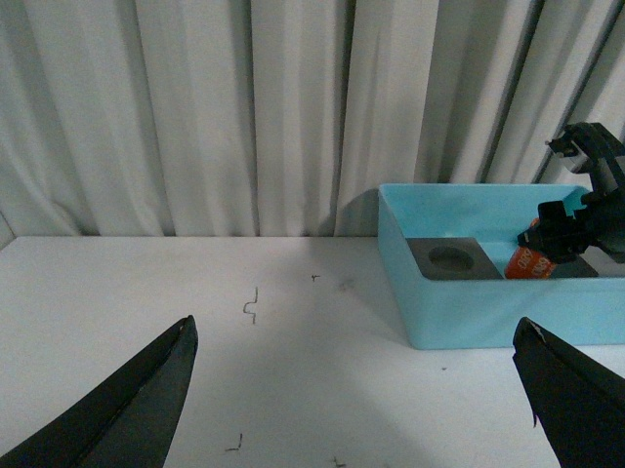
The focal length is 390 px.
Input: distance camera the blue box located at (469, 312)
(in m)
Output: 0.397 m
Input: distance camera the surface at (343, 112)
(in m)
Output: 0.524 m
Input: distance camera the surface at (493, 175)
(in m)
Output: 0.583 m
Input: distance camera the surface at (117, 231)
(in m)
Output: 0.622 m
Input: distance camera the surface at (406, 156)
(in m)
Output: 0.558 m
